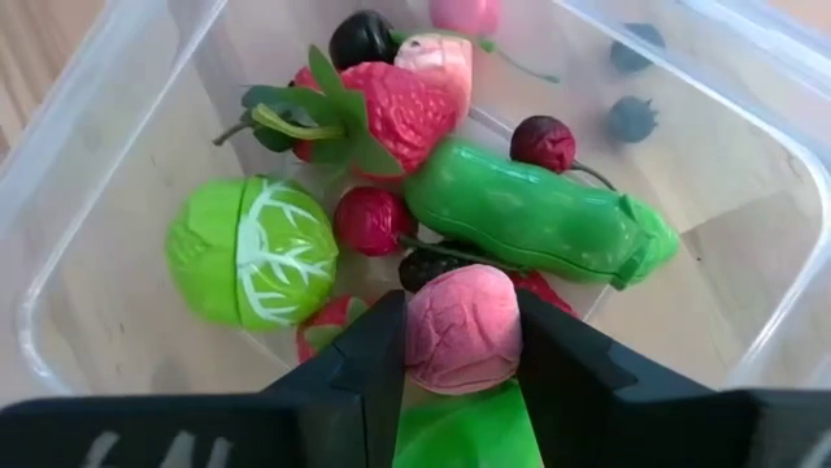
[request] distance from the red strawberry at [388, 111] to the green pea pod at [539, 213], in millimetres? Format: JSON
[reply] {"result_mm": 48}
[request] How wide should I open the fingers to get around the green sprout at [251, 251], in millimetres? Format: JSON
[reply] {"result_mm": 48}
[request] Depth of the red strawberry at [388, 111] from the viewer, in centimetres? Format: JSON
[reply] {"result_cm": 10.9}
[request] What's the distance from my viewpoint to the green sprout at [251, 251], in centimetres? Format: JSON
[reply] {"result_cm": 11.5}
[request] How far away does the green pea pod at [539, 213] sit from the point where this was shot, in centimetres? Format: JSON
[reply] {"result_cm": 11.3}
